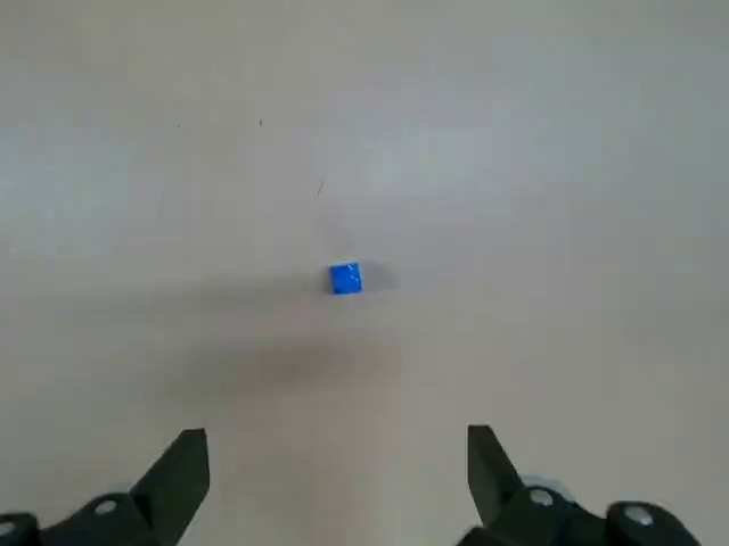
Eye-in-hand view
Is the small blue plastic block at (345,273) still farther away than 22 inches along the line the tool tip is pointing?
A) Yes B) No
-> B
